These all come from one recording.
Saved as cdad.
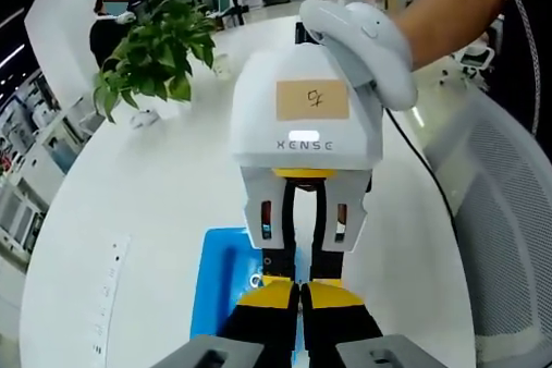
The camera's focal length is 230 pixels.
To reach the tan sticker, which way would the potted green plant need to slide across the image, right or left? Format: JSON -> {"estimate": "right"}
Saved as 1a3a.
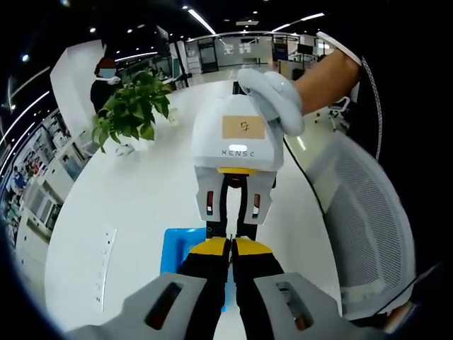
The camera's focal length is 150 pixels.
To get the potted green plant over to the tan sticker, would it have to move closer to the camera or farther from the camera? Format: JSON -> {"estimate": "closer"}
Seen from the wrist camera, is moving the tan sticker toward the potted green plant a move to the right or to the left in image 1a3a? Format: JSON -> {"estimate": "left"}
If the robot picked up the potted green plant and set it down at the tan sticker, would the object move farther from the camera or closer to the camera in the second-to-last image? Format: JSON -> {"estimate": "closer"}
